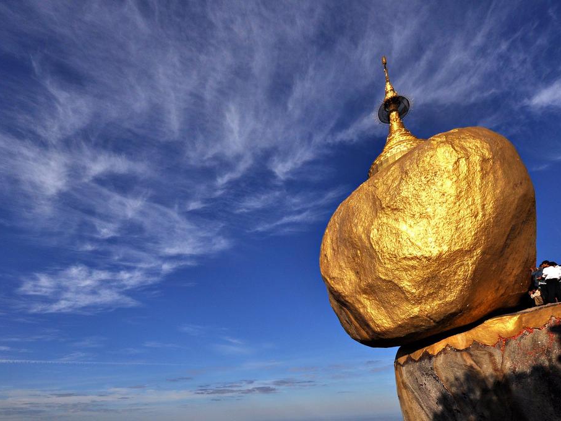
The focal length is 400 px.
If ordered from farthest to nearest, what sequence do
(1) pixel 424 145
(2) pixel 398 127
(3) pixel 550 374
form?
(2) pixel 398 127
(1) pixel 424 145
(3) pixel 550 374

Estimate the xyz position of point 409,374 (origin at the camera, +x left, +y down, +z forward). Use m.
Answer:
(-2.78, 3.47, 8.41)

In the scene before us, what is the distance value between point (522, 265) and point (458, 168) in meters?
2.51

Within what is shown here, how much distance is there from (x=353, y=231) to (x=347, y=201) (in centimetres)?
102

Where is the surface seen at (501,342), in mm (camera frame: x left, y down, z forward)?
(-4124, 2442, 7265)

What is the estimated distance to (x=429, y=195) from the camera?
731cm

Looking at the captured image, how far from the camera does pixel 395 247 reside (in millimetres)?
7426

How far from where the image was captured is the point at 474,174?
23.9 feet

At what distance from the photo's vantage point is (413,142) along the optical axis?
1183 cm

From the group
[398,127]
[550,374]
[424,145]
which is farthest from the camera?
[398,127]

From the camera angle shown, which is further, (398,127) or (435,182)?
(398,127)

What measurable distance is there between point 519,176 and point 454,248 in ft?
7.02

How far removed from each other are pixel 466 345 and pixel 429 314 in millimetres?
1063

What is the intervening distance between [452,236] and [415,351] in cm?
284

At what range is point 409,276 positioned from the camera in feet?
23.9

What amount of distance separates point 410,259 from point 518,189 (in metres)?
2.53

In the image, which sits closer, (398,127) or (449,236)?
(449,236)

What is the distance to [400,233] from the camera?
743 centimetres

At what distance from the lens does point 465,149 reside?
7.48 metres

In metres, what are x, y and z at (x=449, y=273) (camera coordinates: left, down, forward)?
(-3.08, 1.13, 7.10)

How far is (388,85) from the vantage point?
1526 cm

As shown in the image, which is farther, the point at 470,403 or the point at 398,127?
the point at 398,127

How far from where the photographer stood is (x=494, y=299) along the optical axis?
755 cm
